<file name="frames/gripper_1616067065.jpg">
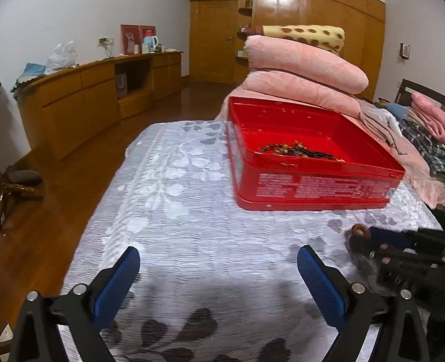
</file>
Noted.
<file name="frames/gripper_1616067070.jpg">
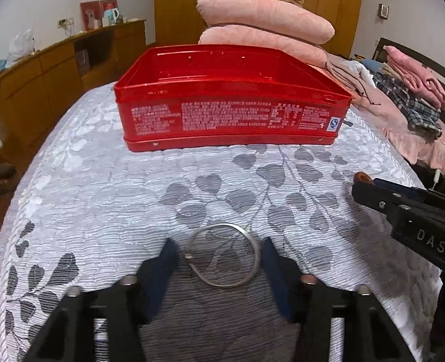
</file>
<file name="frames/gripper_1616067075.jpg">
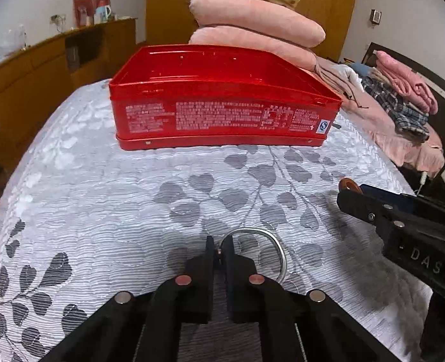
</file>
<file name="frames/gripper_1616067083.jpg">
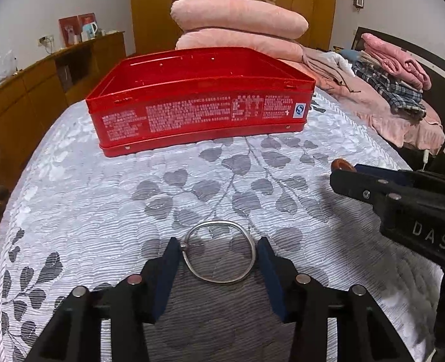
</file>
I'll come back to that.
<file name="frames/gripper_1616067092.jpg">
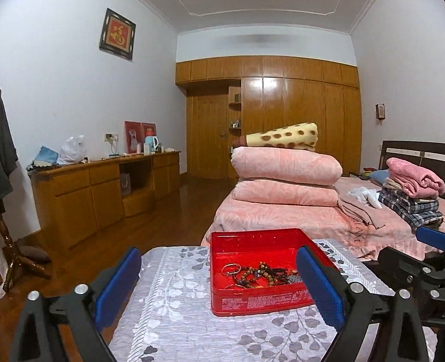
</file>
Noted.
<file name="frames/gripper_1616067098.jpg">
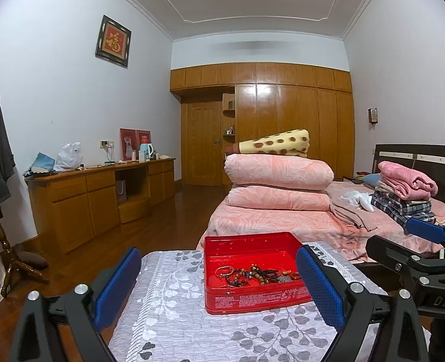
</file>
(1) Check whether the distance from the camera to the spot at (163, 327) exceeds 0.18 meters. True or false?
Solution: True
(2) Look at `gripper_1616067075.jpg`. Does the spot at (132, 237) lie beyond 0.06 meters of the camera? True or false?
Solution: True
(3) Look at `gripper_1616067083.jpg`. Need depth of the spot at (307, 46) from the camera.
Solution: 2.501 meters
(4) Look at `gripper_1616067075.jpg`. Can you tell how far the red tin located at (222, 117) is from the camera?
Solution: 0.172 meters
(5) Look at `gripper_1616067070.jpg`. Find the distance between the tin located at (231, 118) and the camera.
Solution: 0.171 meters
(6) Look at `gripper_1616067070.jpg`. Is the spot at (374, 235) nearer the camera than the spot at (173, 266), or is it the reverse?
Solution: The spot at (173, 266)
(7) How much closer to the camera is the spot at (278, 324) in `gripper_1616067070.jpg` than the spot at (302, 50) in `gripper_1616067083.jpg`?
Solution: 0.707 meters
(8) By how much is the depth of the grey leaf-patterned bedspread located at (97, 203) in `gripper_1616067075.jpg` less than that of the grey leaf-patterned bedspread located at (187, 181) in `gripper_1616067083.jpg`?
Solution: 0.032 meters
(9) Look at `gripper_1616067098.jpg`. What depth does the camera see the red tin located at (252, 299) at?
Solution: 0.305 meters
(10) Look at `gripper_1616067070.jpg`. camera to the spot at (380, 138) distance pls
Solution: 0.253 meters
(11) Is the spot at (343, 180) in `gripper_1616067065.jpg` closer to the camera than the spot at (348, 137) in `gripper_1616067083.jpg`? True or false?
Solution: True
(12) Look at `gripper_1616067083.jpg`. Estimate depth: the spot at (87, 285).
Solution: 0.094 meters
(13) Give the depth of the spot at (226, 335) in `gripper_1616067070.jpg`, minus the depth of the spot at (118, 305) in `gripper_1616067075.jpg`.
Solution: 0.029 meters
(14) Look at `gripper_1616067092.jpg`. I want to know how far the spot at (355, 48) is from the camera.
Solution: 2.552 meters
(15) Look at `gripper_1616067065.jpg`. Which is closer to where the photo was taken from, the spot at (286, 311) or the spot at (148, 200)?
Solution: The spot at (286, 311)
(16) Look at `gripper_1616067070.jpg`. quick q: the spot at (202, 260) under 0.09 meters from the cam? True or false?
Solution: False
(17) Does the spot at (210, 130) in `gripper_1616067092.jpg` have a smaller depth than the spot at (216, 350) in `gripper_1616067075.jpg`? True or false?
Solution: False
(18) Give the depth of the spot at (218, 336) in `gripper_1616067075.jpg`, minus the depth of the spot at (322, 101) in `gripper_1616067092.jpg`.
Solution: -2.904 meters
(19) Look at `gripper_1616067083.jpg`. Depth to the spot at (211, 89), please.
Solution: 0.165 meters
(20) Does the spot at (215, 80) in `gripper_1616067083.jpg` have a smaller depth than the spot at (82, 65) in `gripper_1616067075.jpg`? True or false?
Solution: True
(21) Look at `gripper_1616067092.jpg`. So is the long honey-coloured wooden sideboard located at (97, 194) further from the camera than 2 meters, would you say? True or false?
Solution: False
